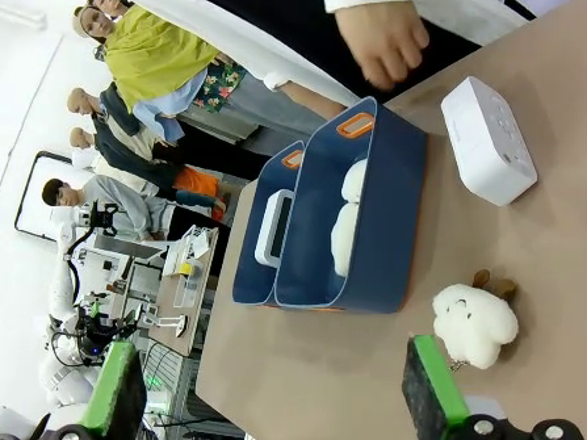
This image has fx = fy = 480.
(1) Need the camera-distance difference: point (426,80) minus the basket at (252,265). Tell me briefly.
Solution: Close to -21.3 cm.
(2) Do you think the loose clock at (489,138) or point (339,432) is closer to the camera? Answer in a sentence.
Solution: The nearer one is the loose clock at (489,138).
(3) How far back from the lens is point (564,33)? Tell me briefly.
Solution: Close to 44.3 cm.
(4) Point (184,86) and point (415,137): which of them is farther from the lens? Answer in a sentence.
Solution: Point (184,86) sits farther back.
